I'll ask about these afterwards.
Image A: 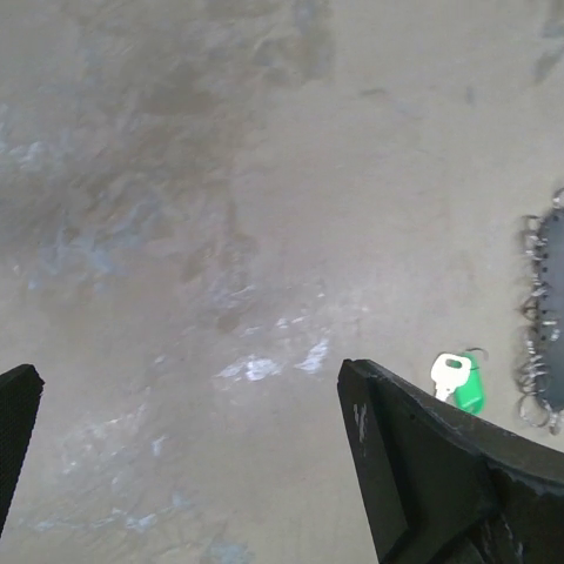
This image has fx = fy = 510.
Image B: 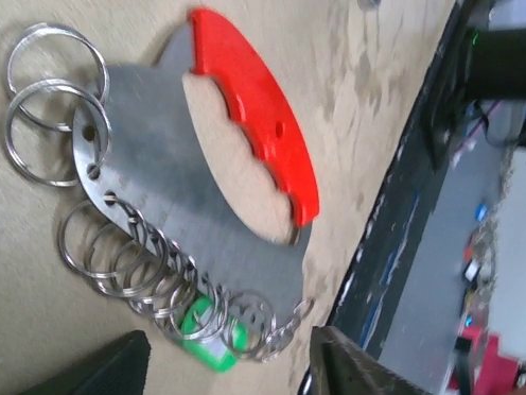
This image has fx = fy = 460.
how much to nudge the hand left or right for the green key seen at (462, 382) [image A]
Right: 17.4 cm
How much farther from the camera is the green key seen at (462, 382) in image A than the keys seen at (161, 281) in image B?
19.5 cm
